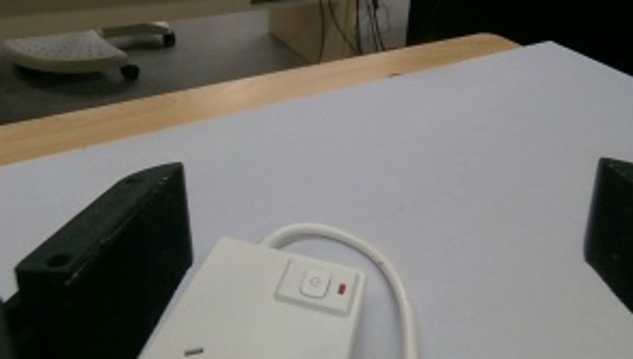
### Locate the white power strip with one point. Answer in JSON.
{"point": [253, 344]}

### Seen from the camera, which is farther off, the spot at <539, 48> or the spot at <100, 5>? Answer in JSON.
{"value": "spot at <100, 5>"}

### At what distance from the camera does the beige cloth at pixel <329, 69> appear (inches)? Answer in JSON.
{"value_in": null}

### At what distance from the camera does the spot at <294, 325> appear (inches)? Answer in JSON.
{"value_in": 8.8}

